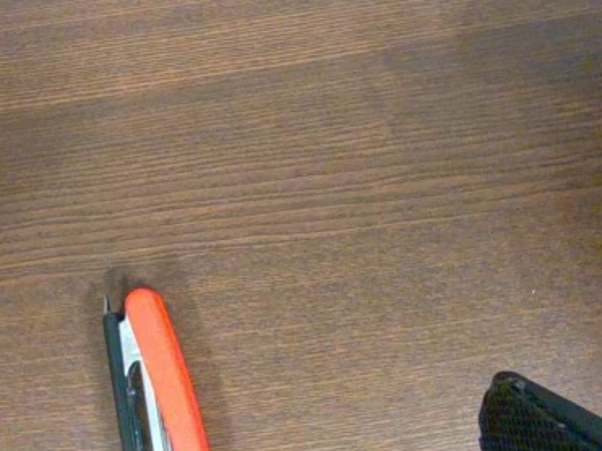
How far does the TCP still need to travel forward to reach the level of the red stapler at 166,408? A rough figure will do. Don't use digits.
Answer: Twelve centimetres.
Measure the sideways offset of the red stapler at 166,408 from the jaws. A rough figure will do. Don't use digits.
Answer: Three centimetres to the left.
How far up or down in the gripper frame must the TCP shift to be aligned with the red stapler at 166,408? A rough figure will do. Don't use digits.
Answer: Thirteen centimetres down.
